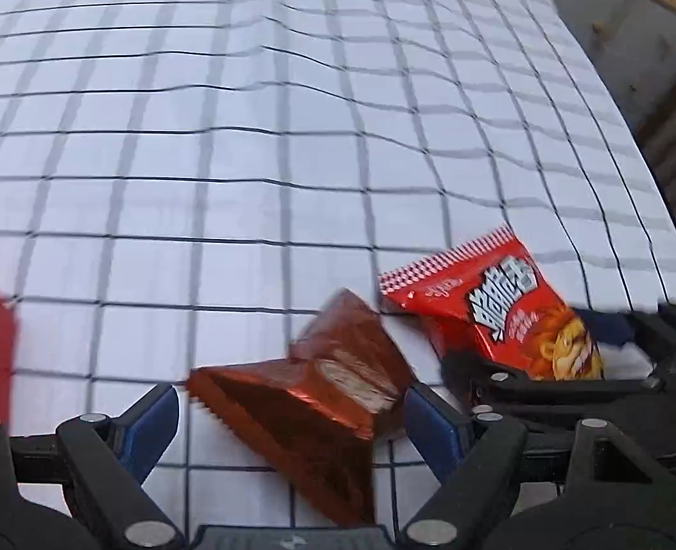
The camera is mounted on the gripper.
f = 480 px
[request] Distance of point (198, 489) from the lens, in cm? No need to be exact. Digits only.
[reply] 19
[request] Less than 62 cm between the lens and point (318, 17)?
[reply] yes
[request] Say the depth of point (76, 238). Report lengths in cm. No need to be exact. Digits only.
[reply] 23
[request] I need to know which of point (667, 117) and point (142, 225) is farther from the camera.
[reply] point (667, 117)
